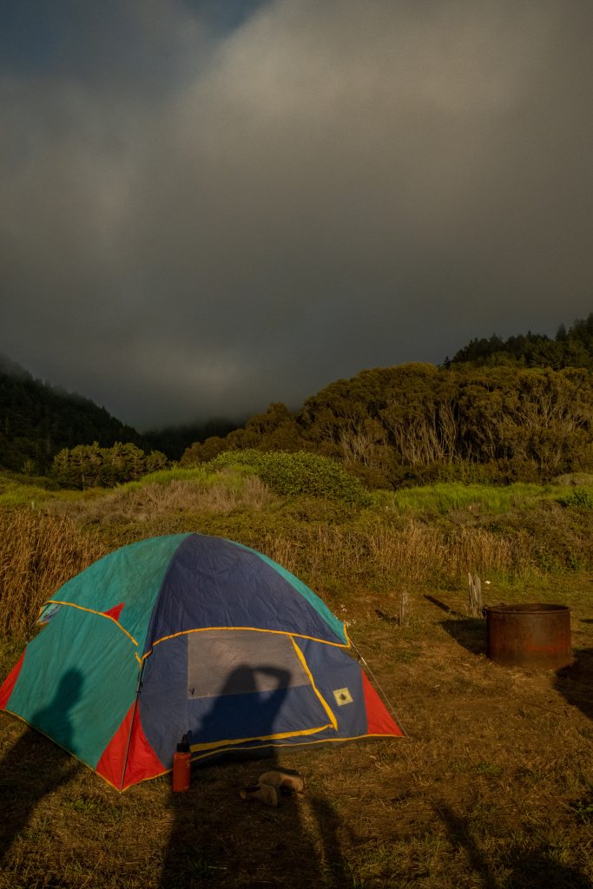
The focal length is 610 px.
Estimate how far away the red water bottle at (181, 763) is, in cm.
441.0
